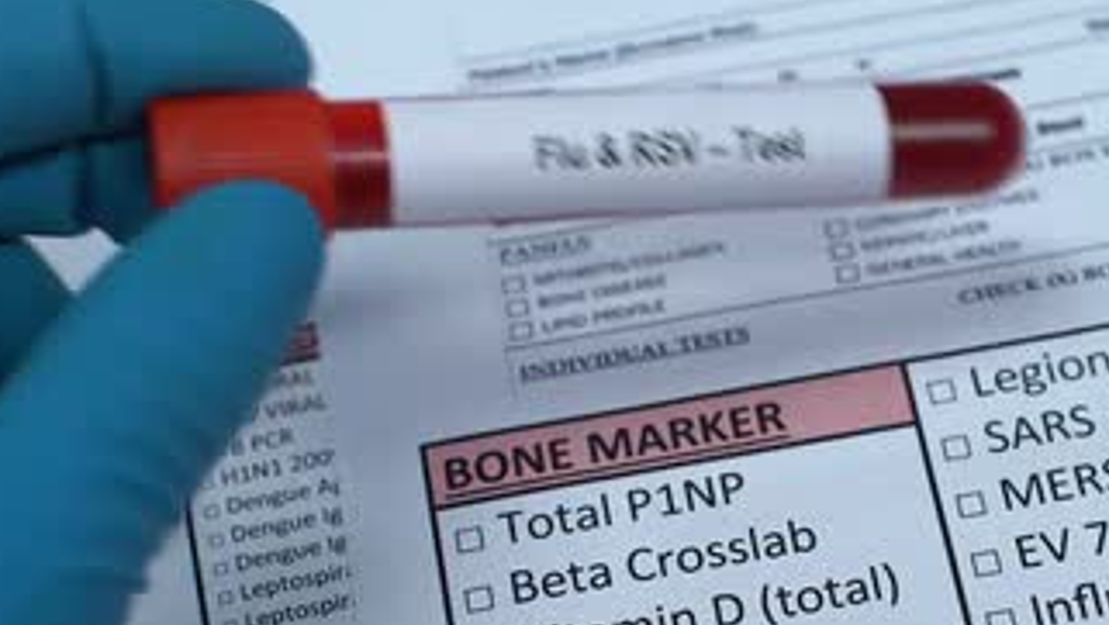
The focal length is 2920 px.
The straight-line distance between the red tube cap located at (274, 150) and the pink shaded header bar located at (668, 436) is 5.1 centimeters.
Based on the photo, the length of the pink shaded header bar located at (668, 436) is estimated at 4.9 centimeters.
The larger object between the red tube cap and the white label on tube turns out to be the white label on tube.
The scene depth at the pink shaded header bar located at (668, 436) is 29.5 centimeters.
From the viewpoint of this photo, the white label on tube is 27.3 centimeters away.
